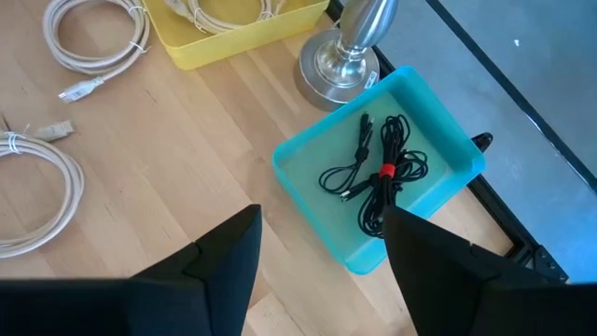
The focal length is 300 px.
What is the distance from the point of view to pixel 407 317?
16.42 inches

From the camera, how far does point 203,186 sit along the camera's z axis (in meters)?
0.410

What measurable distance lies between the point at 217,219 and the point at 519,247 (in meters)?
0.455

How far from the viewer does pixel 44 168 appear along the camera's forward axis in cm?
37.8

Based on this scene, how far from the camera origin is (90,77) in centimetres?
41.7

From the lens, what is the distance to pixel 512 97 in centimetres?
164.3

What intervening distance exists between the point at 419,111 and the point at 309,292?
12.23 inches

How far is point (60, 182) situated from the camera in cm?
37.8

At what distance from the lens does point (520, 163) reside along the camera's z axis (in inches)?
60.90

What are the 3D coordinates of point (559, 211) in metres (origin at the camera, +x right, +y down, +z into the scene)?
(1.333, 0.226, 1.529)

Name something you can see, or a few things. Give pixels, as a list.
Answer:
- bundled black cable (378, 177)

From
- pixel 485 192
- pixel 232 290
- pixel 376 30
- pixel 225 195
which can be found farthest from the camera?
pixel 485 192

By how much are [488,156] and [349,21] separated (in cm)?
147.6

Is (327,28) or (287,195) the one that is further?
(327,28)

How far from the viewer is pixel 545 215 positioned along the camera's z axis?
4.933 feet

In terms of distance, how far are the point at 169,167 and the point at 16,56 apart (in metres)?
0.253

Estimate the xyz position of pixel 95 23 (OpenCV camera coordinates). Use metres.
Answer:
(-0.293, -0.207, 0.435)

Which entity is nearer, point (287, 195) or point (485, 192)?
point (287, 195)
